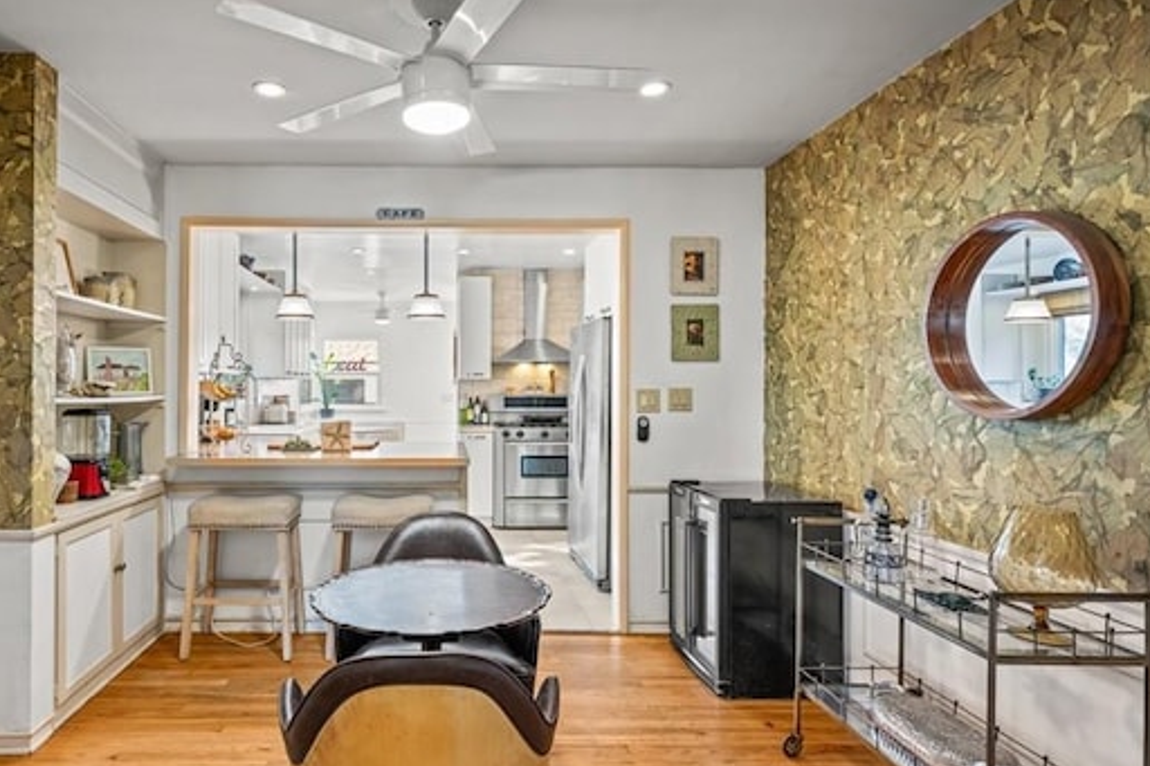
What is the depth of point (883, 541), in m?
2.50
